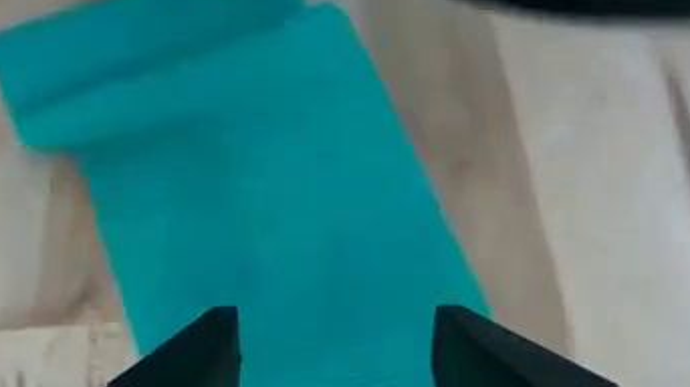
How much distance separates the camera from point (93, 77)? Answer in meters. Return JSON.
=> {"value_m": 0.215}
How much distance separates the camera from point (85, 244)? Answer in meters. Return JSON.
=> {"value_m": 0.197}
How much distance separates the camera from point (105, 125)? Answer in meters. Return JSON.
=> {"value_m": 0.209}
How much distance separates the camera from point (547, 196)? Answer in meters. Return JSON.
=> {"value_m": 0.218}
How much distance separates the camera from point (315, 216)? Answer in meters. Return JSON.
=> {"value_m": 0.206}
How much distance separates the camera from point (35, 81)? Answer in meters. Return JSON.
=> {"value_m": 0.212}
